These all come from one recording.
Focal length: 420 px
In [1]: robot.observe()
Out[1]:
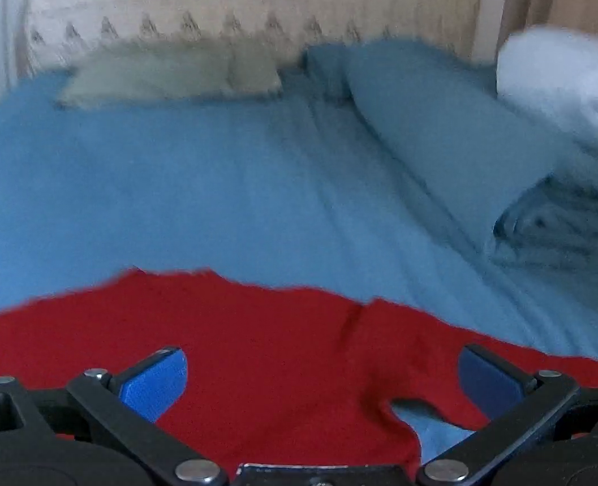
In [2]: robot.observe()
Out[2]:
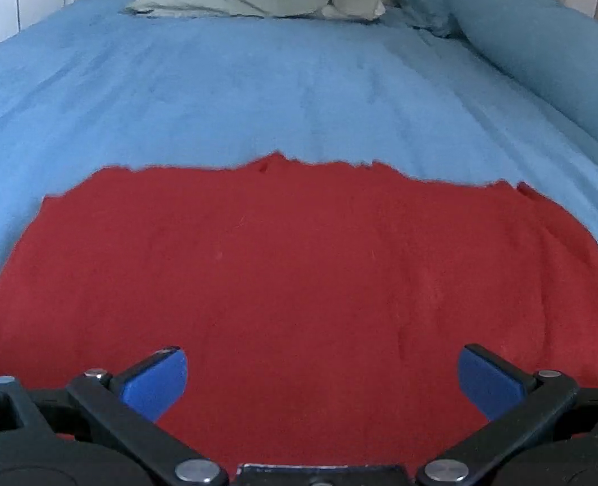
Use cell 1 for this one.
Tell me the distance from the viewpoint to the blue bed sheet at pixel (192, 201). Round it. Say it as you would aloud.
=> Sixty-seven centimetres
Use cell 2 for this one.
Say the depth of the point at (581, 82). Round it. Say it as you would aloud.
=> Fifty-two centimetres
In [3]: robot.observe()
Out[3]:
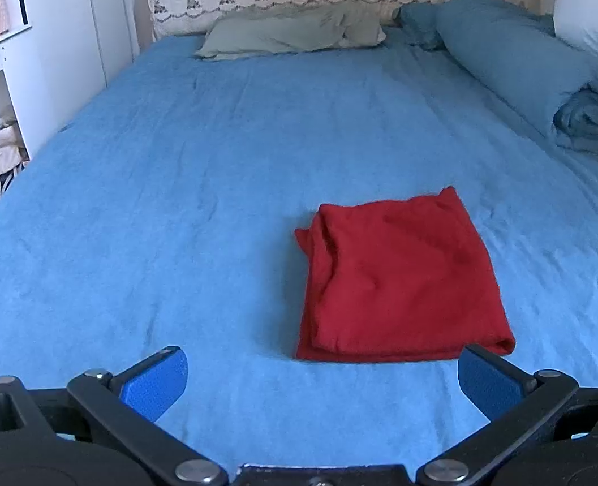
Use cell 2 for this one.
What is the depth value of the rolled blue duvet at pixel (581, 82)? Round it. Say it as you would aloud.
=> Fifty-two centimetres
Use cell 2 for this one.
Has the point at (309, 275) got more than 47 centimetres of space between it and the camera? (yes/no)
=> No
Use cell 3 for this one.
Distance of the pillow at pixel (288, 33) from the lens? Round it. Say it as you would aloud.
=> One hundred thirty-eight centimetres
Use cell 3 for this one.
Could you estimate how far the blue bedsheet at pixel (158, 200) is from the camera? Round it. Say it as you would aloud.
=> Sixty-six centimetres
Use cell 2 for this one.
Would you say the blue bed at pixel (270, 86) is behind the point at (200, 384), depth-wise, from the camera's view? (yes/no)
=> Yes
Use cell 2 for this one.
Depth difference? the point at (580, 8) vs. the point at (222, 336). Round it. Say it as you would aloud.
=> Ninety-six centimetres
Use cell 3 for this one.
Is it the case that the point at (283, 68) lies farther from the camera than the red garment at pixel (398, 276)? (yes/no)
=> Yes
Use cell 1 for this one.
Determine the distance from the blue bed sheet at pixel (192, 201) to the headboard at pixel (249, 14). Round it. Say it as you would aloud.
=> One hundred seven centimetres
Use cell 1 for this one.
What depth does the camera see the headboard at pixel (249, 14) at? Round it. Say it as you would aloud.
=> One hundred forty centimetres
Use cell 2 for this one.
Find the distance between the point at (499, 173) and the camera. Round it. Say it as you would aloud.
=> Forty-one centimetres
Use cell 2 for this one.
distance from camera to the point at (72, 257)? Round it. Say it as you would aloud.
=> Twenty-five centimetres
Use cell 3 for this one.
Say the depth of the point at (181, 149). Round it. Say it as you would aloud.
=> Eighty-one centimetres
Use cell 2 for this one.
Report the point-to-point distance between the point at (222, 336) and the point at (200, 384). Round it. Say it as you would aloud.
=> Three centimetres
